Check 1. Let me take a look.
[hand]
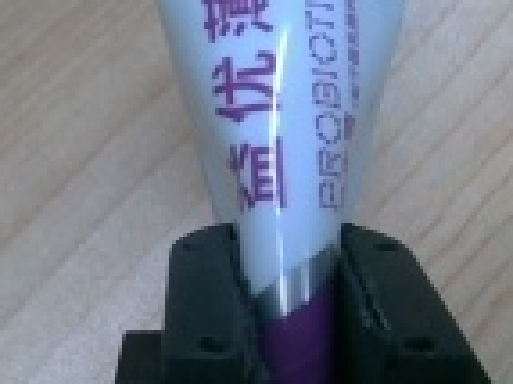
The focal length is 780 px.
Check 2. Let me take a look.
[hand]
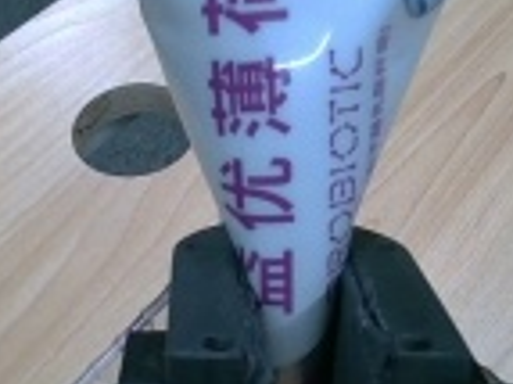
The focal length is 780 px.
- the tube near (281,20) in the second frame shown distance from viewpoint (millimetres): 74
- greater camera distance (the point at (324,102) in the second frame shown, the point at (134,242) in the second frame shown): point at (134,242) in the second frame shown
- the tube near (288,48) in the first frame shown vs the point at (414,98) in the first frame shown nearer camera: tube near (288,48) in the first frame shown
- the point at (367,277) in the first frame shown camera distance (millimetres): 91
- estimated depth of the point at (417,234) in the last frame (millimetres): 272
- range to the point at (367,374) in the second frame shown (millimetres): 81
